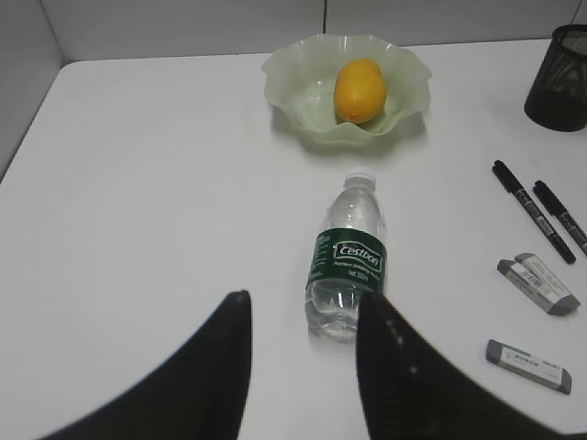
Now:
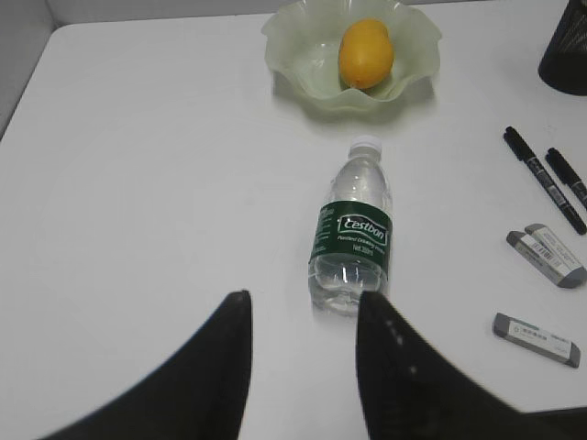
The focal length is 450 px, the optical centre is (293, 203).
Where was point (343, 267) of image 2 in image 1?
[339, 292]
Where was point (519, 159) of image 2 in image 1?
[508, 191]
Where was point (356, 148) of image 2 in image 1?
[351, 178]
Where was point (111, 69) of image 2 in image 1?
[116, 103]
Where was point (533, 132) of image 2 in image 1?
[520, 165]
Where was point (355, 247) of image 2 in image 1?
[350, 272]
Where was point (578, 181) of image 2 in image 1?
[565, 212]
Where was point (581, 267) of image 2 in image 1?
[571, 295]
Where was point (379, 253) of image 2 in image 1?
[374, 279]
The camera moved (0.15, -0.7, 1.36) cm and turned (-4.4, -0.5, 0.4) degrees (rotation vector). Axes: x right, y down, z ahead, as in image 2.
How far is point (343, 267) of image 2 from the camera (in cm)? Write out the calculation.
In image 1: (339, 292)
Lens distortion: small
Without the rotation = (339, 292) rotated by (4.4, 0.5, -0.4) degrees = (343, 256)
Parallax in y = 256 - 267 = -11 px
Pixels from centre = 256 - 203 = 53 px
Depth = (focal length * move down - pixels from centre * move ahead) / parallax = (450 * (-0.7) - 53 * 1.36) / (-11) = (-315 - 72.08) / (-11) = -387.08 / (-11) = 35.2 cm
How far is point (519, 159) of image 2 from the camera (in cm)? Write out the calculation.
In image 1: (508, 191)
Lens distortion: small
Without the rotation = (508, 191) rotated by (4.4, 0.5, -0.4) degrees = (514, 155)
Parallax in x = 514 - 519 = -5 px, too small to triangulate
Estimated depth: about 47.1 cm
